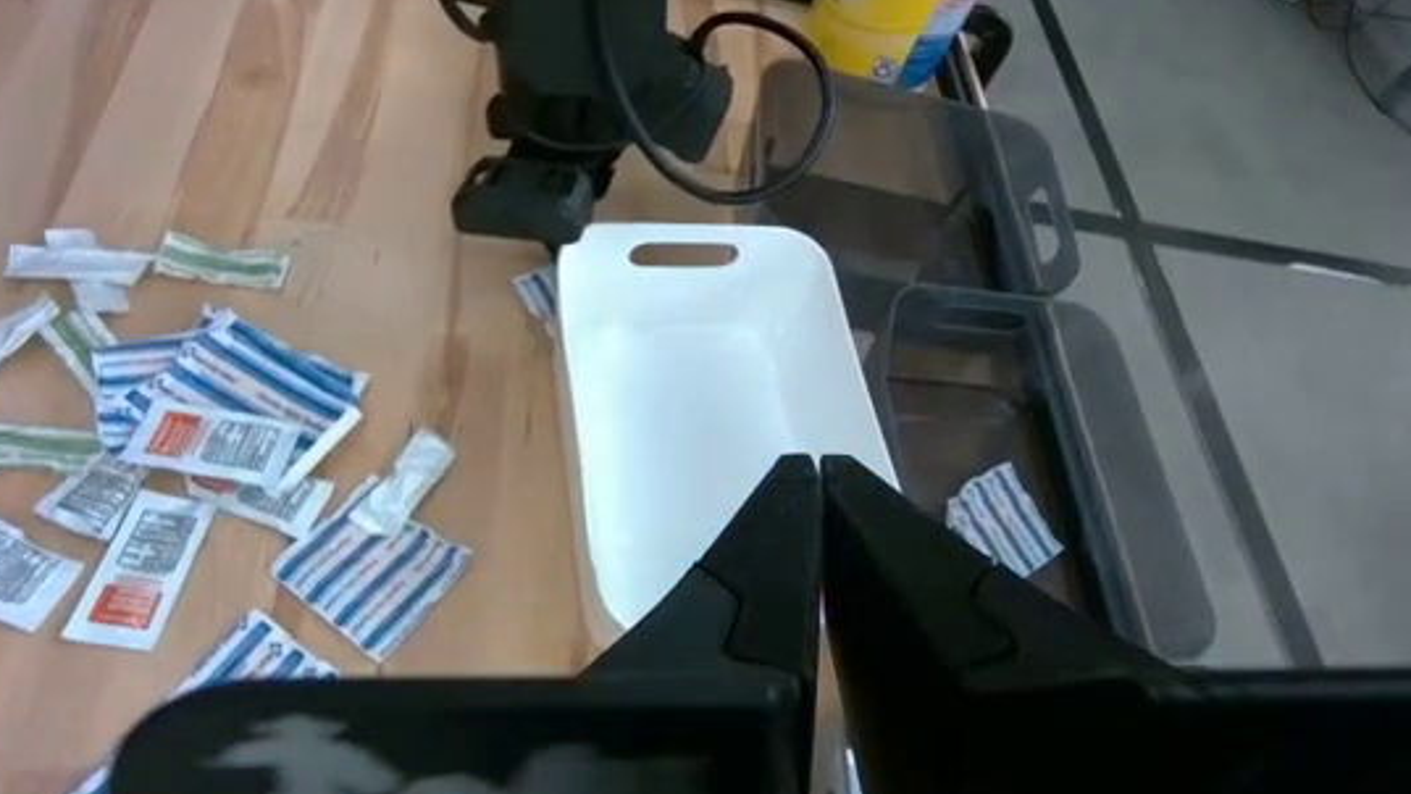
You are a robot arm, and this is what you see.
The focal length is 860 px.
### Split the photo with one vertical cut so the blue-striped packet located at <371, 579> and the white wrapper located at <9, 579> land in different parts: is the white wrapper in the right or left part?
Left.

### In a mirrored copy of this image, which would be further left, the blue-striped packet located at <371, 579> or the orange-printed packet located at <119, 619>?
The blue-striped packet.

